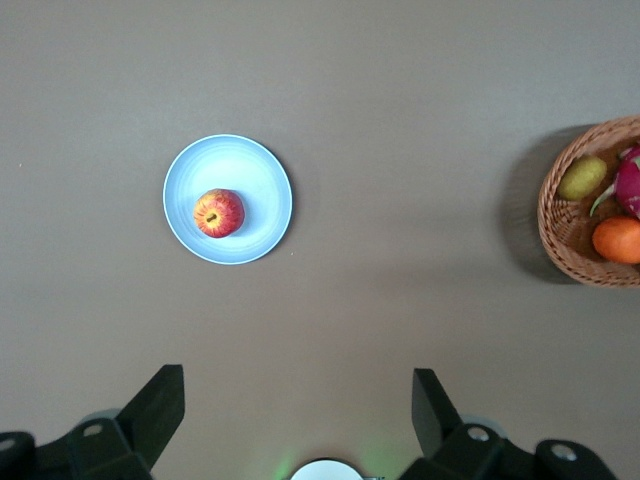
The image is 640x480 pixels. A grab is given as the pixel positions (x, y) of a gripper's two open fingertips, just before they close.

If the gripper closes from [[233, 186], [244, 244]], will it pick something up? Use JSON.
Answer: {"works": false, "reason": "slips"}

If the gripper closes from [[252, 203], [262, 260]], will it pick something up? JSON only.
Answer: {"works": false, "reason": "misses"}

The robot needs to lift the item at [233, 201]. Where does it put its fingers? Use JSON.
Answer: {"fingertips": [[208, 184], [234, 239]]}

